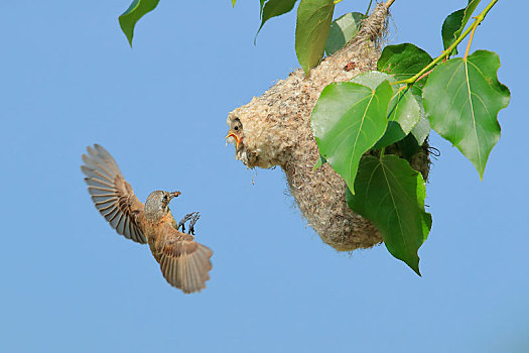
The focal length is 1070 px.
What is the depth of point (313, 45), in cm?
82.1
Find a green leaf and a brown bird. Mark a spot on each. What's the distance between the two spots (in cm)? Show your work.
Green leaf: pixel (468, 104), depth ≈ 70.0 cm
Brown bird: pixel (148, 222), depth ≈ 87.5 cm
Gap in the image plane ≈ 24.2 cm
Depth gap = 87.5 - 70.0 = 17.5 cm
Straight-line distance = sqrt(gap in the image plane^2 + depth gap^2) = sqrt(24.2^2 + 17.5^2) = 29.9 cm
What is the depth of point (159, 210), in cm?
86.7
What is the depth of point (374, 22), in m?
0.84
